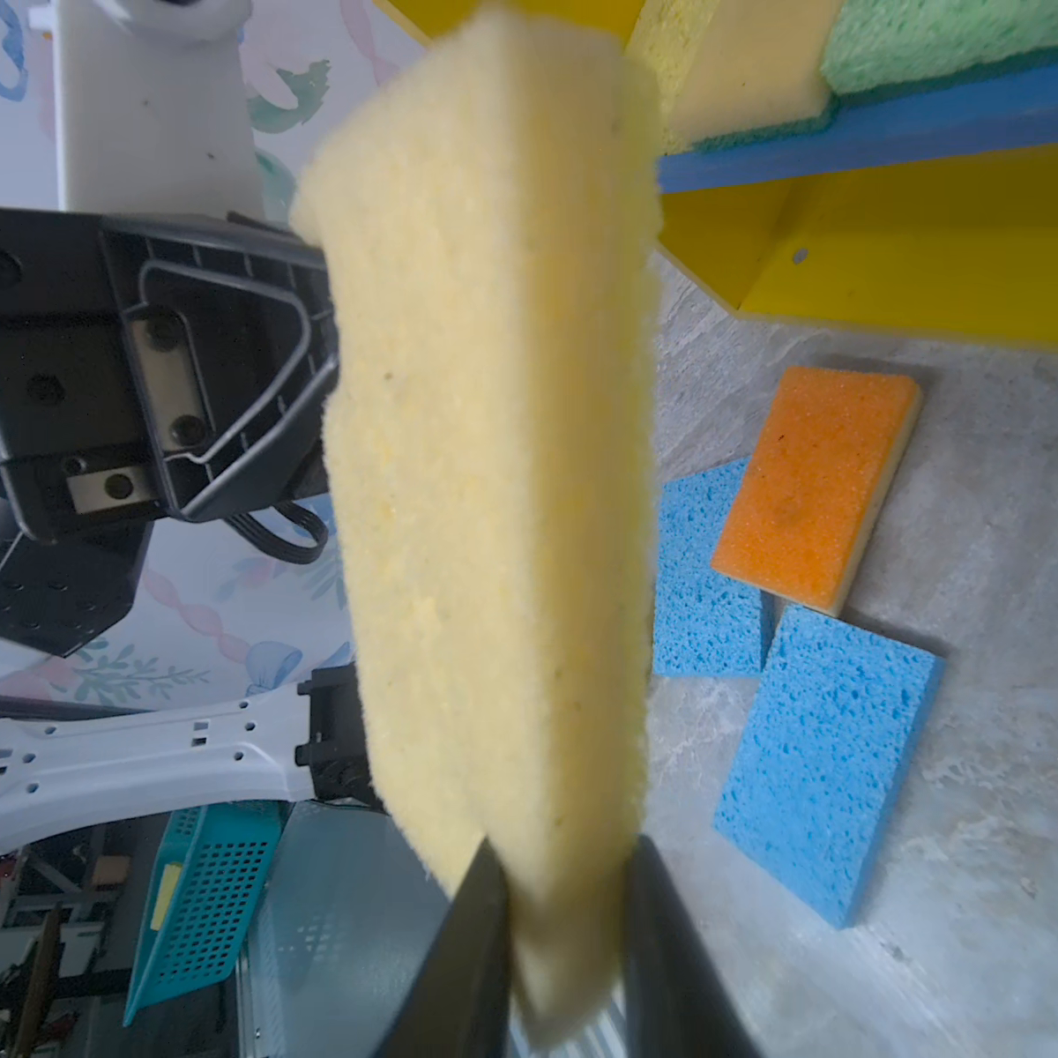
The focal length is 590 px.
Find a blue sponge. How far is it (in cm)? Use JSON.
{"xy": [849, 685], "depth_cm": 27.8}
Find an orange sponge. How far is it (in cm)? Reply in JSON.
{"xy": [843, 416], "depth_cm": 30.5}
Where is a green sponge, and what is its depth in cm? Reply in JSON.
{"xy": [896, 41], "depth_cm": 17.0}
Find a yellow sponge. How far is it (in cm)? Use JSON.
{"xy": [479, 192], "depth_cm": 5.4}
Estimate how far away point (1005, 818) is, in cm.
23.4
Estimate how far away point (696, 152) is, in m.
0.26
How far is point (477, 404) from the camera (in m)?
0.06
